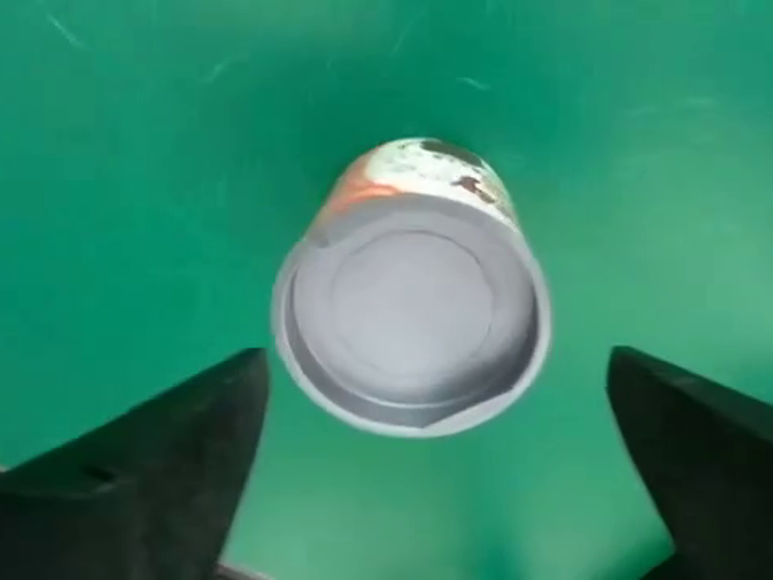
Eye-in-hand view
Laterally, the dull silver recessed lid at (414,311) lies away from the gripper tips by 6 millimetres to the left.
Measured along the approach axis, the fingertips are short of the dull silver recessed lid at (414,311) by 24 millimetres.
